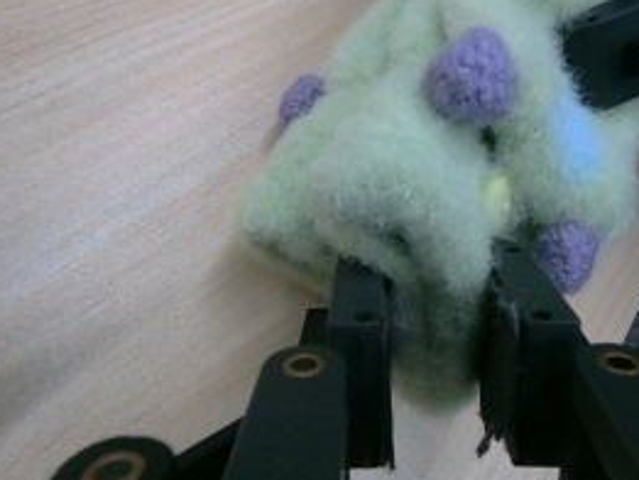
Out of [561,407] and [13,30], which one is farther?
[13,30]

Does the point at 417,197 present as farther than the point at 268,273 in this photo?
No

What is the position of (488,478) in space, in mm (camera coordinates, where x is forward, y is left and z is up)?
(118, -39, -55)

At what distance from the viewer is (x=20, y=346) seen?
0.317 feet

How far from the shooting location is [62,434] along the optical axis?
9.4 centimetres

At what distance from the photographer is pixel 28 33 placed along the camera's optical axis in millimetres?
118

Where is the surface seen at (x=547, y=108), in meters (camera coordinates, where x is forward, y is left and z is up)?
(0.093, -0.042, 0.024)

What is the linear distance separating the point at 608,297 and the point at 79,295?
5.61 inches

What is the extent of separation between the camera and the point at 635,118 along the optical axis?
0.388 ft

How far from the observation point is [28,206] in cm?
10.5

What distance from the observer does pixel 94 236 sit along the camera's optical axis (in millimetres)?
107

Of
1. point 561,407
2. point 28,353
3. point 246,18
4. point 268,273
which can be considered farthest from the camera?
point 246,18

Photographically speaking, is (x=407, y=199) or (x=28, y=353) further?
(x=28, y=353)

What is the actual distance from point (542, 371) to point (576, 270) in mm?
33

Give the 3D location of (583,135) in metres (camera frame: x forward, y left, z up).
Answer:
(0.094, -0.049, 0.020)

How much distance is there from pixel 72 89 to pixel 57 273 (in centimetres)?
4.0

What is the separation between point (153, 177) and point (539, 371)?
0.282 feet

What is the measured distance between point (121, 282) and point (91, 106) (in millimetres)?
39

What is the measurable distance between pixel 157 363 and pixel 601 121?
3.90 inches

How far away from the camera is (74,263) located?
0.104 metres

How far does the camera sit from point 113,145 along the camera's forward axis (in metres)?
0.116

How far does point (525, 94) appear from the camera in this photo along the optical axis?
9.1 centimetres

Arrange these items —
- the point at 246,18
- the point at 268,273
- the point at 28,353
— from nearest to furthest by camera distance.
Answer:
the point at 28,353 < the point at 268,273 < the point at 246,18
